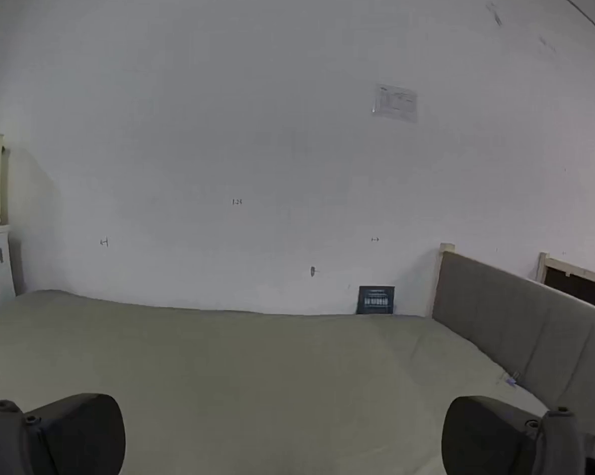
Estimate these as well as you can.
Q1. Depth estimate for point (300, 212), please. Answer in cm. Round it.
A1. 120 centimeters

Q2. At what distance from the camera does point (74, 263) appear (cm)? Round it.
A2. 114 centimeters

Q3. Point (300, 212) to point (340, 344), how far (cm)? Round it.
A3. 56 centimeters

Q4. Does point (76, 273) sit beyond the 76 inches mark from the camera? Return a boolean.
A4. false

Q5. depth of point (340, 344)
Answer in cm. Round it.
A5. 93 centimeters

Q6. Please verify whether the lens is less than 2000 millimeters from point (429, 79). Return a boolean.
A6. true

